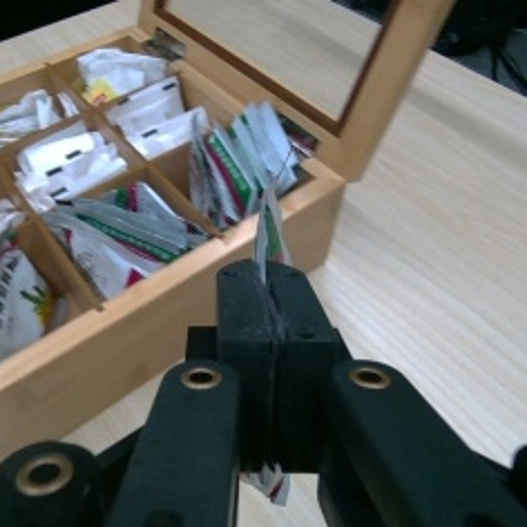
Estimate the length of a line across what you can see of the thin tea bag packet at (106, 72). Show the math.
Real span ≈ 5.0 cm
Edge pixels: (84, 82), (149, 56)
Span in the image = √((149 - 84)² + (82 - 56)²) = 70 px
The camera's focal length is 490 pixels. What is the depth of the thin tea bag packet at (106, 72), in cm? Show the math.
Depth = focal length · real span / span in the image = 490 · 5.0 / 70 = 35.0 cm
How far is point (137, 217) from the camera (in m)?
0.251
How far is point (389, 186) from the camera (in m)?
0.371
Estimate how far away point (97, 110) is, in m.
0.316
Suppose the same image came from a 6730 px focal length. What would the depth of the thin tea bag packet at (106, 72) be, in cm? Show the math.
Depth = focal length · real span / span in the image = 6730 · 5.0 / 70 = 480.7 cm
